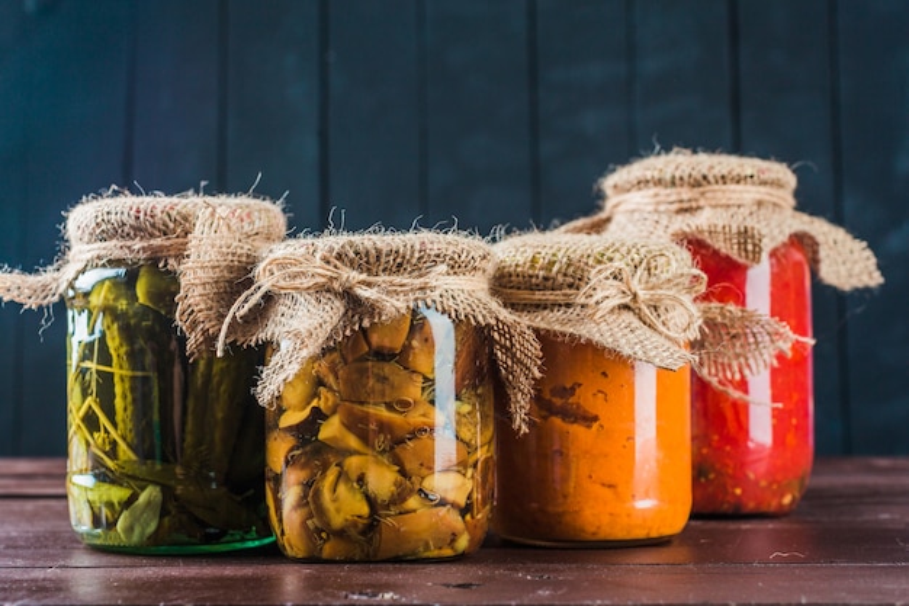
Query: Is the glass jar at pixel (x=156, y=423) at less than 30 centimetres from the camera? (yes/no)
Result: No
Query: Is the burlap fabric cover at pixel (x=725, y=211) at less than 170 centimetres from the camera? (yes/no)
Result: Yes
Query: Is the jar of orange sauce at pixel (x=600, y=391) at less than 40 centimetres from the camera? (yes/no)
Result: No
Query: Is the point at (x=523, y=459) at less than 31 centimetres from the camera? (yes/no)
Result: No
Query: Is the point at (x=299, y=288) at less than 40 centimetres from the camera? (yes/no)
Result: No
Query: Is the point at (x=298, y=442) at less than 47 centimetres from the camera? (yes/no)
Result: No
